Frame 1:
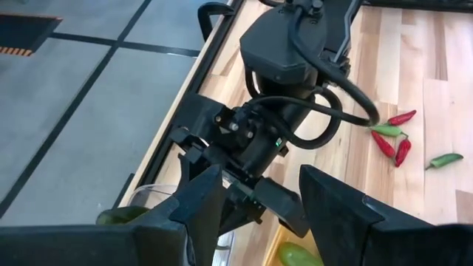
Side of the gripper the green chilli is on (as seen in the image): right
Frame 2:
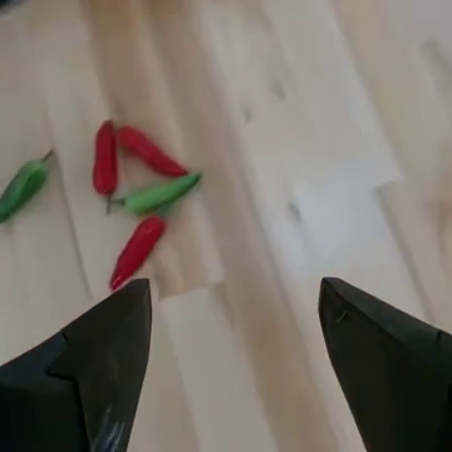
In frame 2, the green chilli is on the left.
